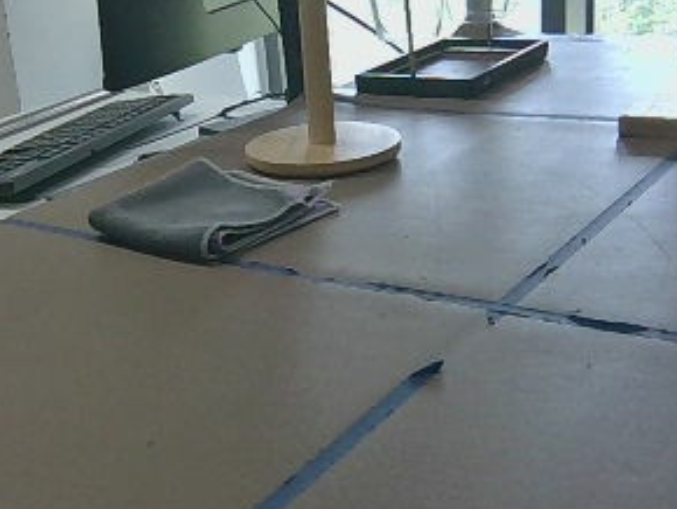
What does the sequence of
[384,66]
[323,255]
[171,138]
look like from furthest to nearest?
[171,138] → [384,66] → [323,255]

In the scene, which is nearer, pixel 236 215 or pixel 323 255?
pixel 323 255

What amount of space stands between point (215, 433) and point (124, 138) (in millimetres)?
1000

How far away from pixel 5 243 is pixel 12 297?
10.8cm

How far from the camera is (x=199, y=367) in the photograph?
52.8cm

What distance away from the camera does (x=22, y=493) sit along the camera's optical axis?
43.0cm

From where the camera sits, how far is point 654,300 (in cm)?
57.1

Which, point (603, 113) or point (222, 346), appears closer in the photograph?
point (222, 346)

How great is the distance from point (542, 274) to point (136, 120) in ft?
2.95

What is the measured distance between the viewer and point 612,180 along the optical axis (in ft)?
2.51

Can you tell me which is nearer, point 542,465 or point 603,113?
point 542,465

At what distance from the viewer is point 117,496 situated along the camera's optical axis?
1.391ft

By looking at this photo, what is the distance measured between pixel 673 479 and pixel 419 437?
10.0 centimetres

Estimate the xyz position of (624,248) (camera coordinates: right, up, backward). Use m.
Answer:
(0.166, 0.003, -0.643)

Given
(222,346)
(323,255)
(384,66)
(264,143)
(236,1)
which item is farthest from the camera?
(236,1)

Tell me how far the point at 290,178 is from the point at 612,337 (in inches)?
14.06

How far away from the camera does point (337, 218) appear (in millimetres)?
733

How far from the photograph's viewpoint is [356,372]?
515 mm

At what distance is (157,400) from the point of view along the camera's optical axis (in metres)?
0.50

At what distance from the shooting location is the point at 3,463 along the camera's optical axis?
45.5 centimetres

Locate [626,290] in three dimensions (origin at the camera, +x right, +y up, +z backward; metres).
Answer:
(0.152, -0.019, -0.583)

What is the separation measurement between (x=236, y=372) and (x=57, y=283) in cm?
18.4

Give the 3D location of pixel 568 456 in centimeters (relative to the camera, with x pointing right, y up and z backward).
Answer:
(9.0, -7.9, -43.1)
